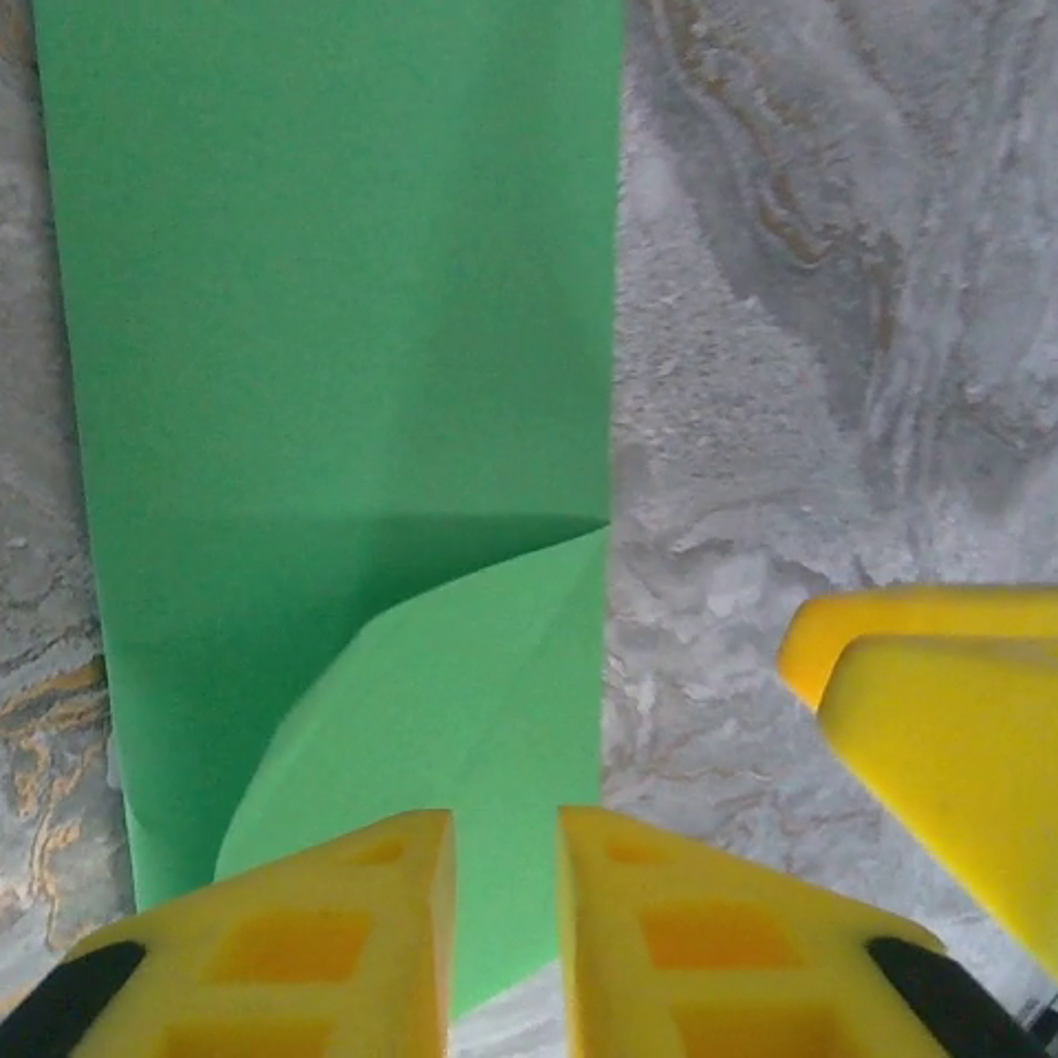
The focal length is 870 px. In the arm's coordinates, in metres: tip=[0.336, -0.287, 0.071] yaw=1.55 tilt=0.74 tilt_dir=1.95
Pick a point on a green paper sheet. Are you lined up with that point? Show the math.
Green paper sheet: pixel (333, 208)
Spot straight below the gripper: (283, 712)
Gap right in the image ≈ 0.011 m
Gap up in the image ≈ 0.074 m
Image right, in the arm's axes = (cos(yaw), sin(yaw)) = (cos(1.55), sin(1.55)) = (0.021, 1.000)
Image up, in the arm's axes = (-sin(yaw), cos(yaw)) = (-1.000, 0.021)
Move = gap right × image right + gap up × image up = 0.011 × (0.021, 1.000) + 0.074 × (-1.000, 0.021) = (-0.074, 0.013) m
Target = tip + move = (0.336, -0.287) + (-0.074, 0.013) = (0.262, -0.274) m
Distance to move = √((-0.074)² + 0.013²) = 0.075 m
Lined up (within 0.02 m)? 0.075 ≥ 0.02, so no
